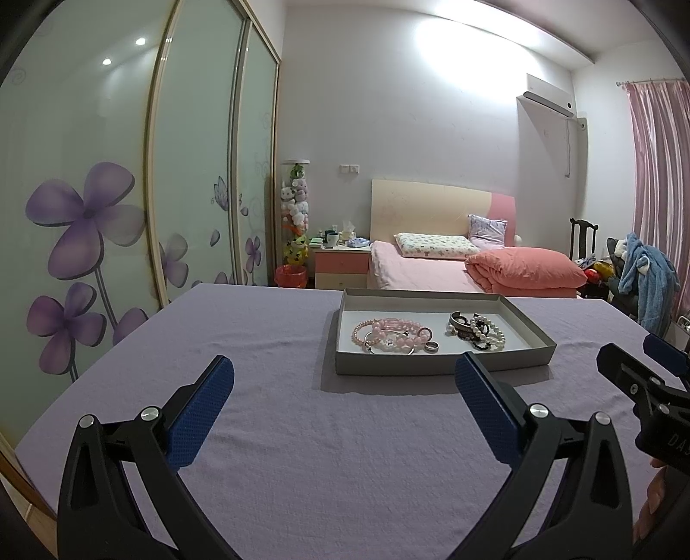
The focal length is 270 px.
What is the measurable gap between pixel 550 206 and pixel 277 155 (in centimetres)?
286.5

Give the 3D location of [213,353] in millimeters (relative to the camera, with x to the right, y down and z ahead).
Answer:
(-181, 102, 327)

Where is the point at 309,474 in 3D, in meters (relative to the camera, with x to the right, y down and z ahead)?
(-0.029, 0.162, 0.177)

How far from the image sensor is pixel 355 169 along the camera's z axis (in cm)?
218.6

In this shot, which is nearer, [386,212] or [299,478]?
[299,478]

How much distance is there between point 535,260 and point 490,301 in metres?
1.07

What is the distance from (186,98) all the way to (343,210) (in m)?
1.66

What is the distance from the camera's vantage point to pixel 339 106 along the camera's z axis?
2.00 m

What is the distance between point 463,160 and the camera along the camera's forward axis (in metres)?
2.11

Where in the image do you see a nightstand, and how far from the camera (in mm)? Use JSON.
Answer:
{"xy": [341, 267], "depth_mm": 2110}

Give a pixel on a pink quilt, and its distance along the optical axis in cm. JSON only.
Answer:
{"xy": [524, 269], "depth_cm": 117.4}

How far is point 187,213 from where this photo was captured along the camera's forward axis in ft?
3.31

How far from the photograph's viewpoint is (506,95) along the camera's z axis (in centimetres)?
183.9

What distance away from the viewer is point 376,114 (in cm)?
201.4

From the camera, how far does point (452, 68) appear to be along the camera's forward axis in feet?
5.89

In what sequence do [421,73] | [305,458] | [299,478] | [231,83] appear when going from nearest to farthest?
[299,478]
[305,458]
[231,83]
[421,73]

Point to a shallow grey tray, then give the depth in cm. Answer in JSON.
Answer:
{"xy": [436, 366], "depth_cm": 29.5}

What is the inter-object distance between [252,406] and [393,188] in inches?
86.66

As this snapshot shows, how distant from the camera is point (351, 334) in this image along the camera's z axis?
0.40m

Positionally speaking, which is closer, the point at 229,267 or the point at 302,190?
the point at 229,267
